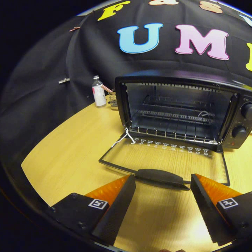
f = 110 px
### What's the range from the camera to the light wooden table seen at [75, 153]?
0.344 m

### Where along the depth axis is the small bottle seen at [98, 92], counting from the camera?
0.552 m

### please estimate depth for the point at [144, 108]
0.374 m

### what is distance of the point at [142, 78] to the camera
0.218 m

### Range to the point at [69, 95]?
0.791 m

